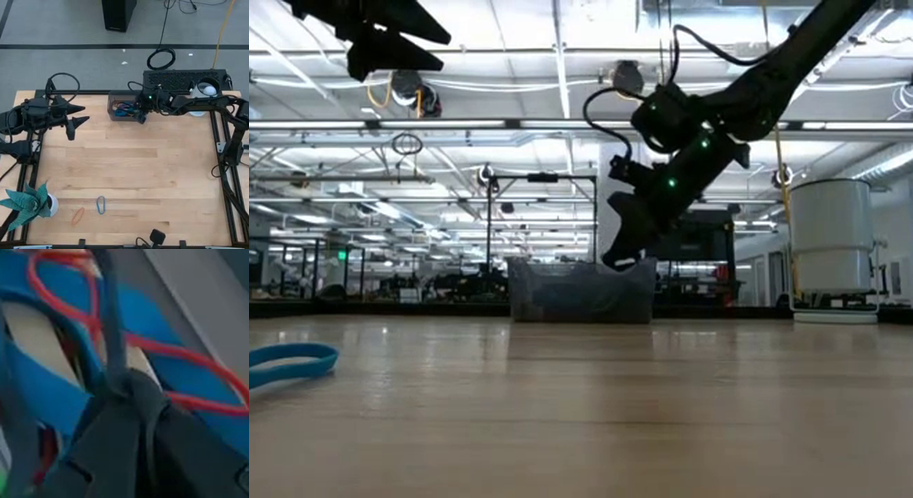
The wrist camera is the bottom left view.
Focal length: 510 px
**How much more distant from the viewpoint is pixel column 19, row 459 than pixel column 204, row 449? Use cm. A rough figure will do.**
~7 cm

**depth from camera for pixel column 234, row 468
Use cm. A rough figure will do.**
~7 cm

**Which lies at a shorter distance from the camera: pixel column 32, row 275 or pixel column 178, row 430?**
pixel column 178, row 430

